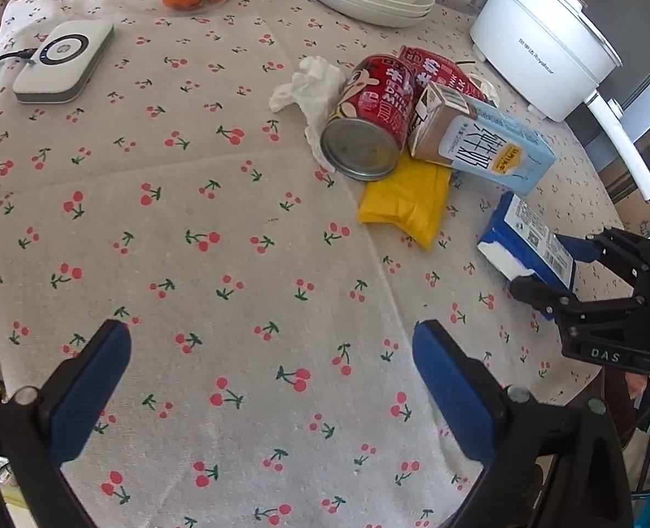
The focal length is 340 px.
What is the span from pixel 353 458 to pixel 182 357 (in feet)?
0.341

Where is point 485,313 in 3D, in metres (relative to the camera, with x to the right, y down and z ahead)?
(0.118, 0.038, 0.226)

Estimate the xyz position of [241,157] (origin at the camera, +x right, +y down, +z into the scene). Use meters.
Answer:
(-0.051, -0.066, 0.196)

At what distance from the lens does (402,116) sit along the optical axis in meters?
0.192

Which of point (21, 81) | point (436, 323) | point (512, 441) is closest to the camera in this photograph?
point (512, 441)

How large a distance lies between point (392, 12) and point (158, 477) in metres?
0.441

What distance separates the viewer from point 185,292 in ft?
0.518

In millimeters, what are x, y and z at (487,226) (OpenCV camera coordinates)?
(128, -26, 240)

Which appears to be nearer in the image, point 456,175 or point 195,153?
point 195,153

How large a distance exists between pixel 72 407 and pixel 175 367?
86 mm

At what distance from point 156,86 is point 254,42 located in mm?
102

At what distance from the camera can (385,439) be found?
16.9 centimetres

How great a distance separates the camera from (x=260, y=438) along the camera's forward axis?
0.483ft

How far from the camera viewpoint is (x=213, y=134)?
0.193 meters

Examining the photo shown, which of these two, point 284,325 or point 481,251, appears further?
point 481,251

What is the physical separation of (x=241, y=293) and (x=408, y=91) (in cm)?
16.9

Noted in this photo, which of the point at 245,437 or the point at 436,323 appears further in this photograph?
the point at 245,437

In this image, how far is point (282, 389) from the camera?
0.524ft

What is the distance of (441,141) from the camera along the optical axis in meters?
0.206

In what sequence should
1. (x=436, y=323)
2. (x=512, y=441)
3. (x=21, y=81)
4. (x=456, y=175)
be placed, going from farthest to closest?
1. (x=456, y=175)
2. (x=21, y=81)
3. (x=436, y=323)
4. (x=512, y=441)

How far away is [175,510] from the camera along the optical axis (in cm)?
11.8

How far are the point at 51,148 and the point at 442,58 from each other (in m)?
0.294

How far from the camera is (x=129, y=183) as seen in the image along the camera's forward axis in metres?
0.163
